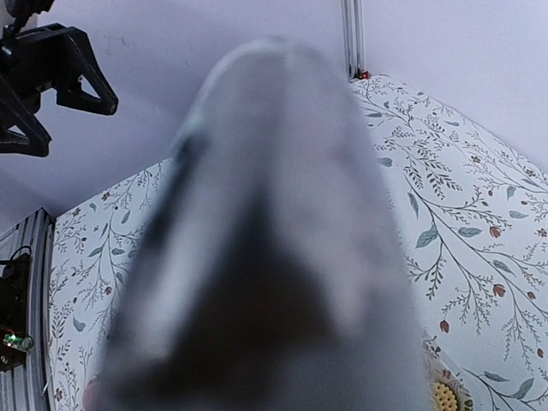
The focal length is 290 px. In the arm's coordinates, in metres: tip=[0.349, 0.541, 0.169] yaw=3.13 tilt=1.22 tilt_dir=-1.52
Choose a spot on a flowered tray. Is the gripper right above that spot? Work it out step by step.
Flowered tray: pixel (442, 370)
Where the gripper would land: (309, 398)
Gap right in the image: about 0.111 m
Gap up in the image: about 0.003 m
Image right, in the arm's axes = (cos(yaw), sin(yaw)) = (cos(3.13), sin(3.13)) = (-1.000, 0.012)
Image up, in the arm's axes = (-sin(yaw), cos(yaw)) = (-0.012, -1.000)
Move = gap right * image right + gap up * image up = 0.111 * (-1.000, 0.012) + 0.003 * (-0.012, -1.000) = (-0.111, -0.002) m
Goal = tip + move = (0.349, 0.541) + (-0.111, -0.002) = (0.238, 0.539) m
Distance to move = sqrt((-0.111)^2 + (-0.002)^2) = 0.111 m
Lined up (within 0.02 m)? 0.111 >= 0.02, so no
